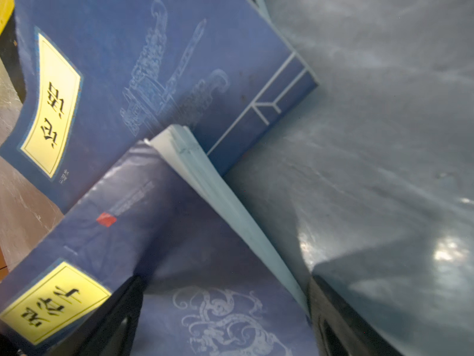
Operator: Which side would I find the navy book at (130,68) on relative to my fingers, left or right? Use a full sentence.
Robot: In this image, the navy book at (130,68) sits on the gripper's left.
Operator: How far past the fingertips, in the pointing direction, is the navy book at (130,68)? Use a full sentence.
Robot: For the fingertips to be even with the navy book at (130,68), the arm must advance 38 mm.
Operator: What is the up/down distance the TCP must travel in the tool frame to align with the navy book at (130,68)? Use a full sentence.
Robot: Seen from the wrist camera, the navy book at (130,68) sits off the gripper axis vertically, at 86 mm up.
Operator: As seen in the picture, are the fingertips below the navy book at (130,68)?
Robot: Yes.
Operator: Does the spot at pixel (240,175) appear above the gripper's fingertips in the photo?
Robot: Yes.
